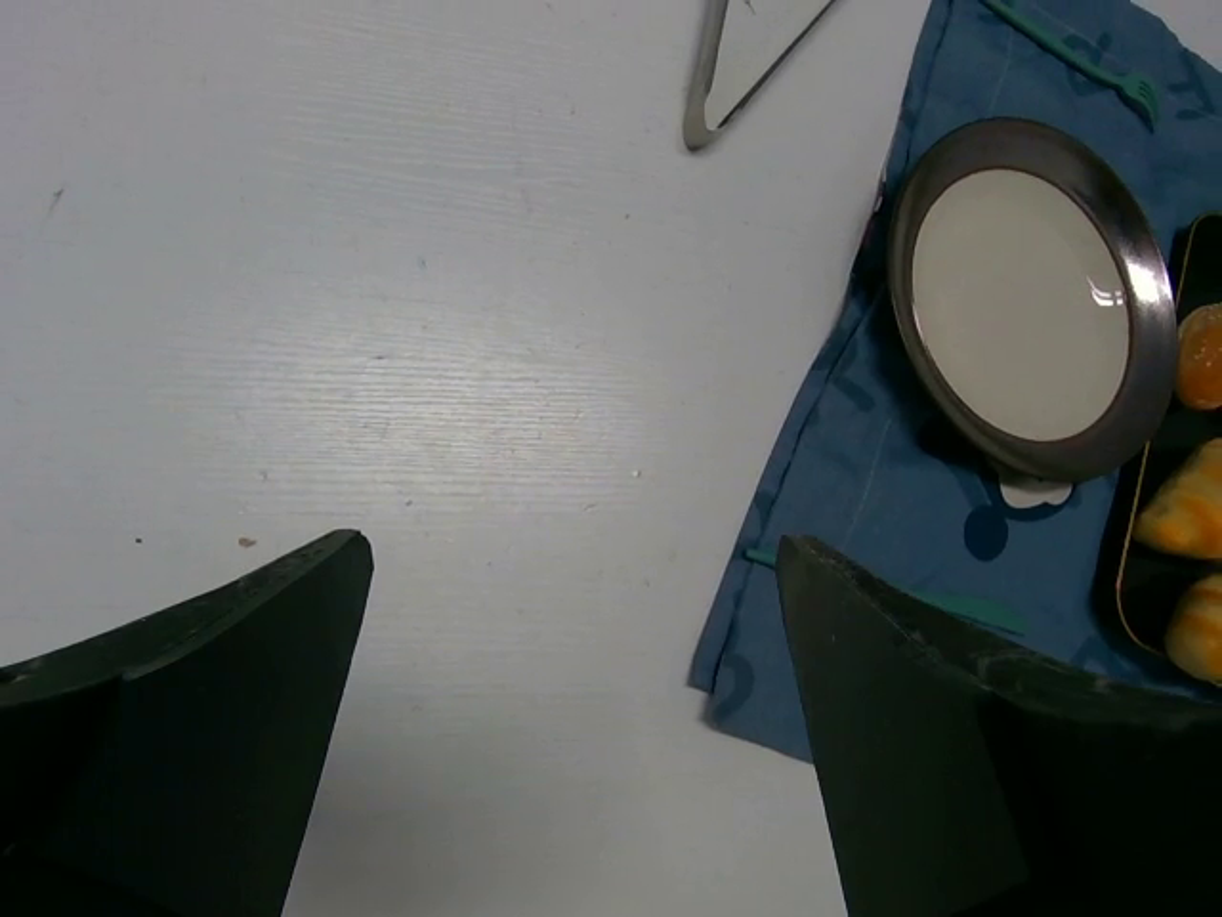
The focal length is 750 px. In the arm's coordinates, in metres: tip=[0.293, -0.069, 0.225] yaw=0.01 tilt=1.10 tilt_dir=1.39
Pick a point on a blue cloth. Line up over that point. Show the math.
Blue cloth: pixel (860, 497)
Spot straight below the gripper: (434, 580)
Error right in the picture ≈ 0.230 m
Error up in the picture ≈ 0.048 m
Picture right, in the arm's axes = (cos(yaw), sin(yaw)) = (cos(0.01), sin(0.01)) = (1.000, 0.010)
Picture up, in the arm's axes = (-sin(yaw), cos(yaw)) = (-0.010, 1.000)
Move = error right × picture right + error up × picture up = 0.230 × (1.000, 0.010) + 0.048 × (-0.010, 1.000) = (0.230, 0.050) m
Target = tip + move = (0.293, -0.069) + (0.230, 0.050) = (0.523, -0.019) m
Length of the move = √(0.230² + 0.050²) = 0.235 m
Lined up to begin with (within 0.02 m)? 0.235 ≥ 0.02, so no
